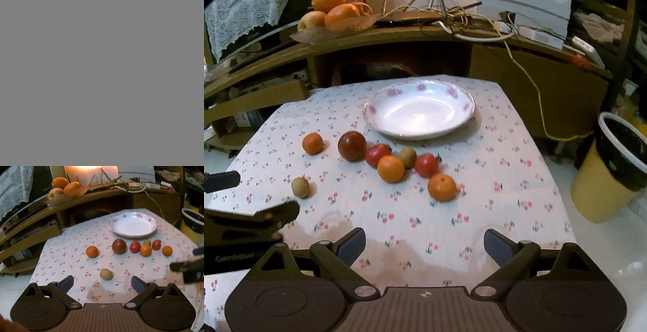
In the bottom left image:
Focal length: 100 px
Set the gripper width for the large dark red tomato at pixel x=119, y=246: how wide is it, in cm?
4.1
Set the gripper width for the small orange at pixel x=91, y=251: how wide is it, in cm?
3.6
Depth of the kiwi at pixel x=146, y=242 from the viewer, in cm?
24.9
